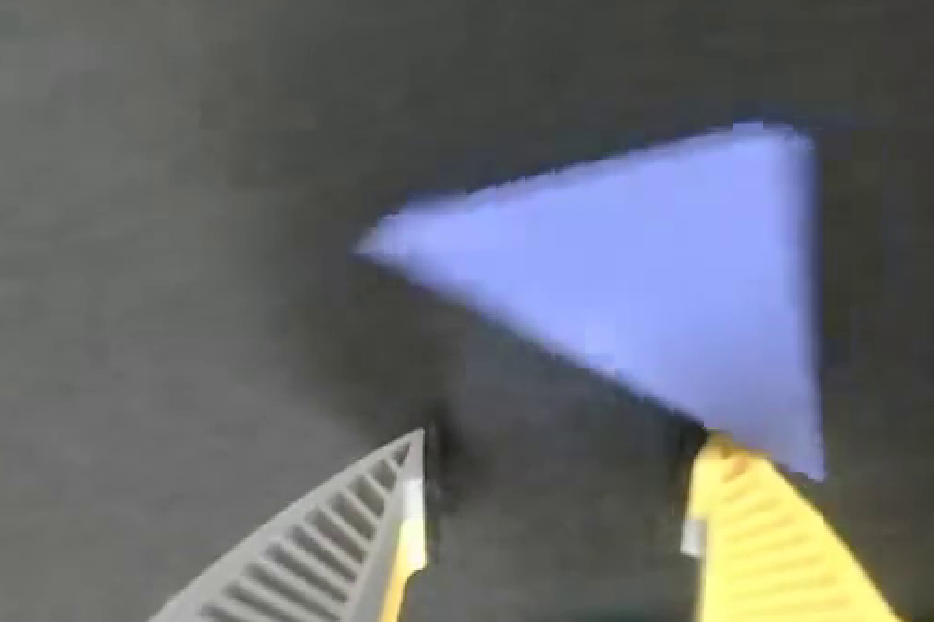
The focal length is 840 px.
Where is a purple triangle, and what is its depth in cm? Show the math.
Pixel: (663, 275)
Edge pixels: (588, 366), (703, 134)
Size in the image = √((703 - 588)² + (366 - 134)²) = 259 px
Physical size ≈ 3.0 cm
Distance = focal length × physical size / size in the image = 840 × 3.0 / 259 = 9.7 cm
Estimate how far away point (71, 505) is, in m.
0.112
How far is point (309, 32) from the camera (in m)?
0.087
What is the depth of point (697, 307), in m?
0.101
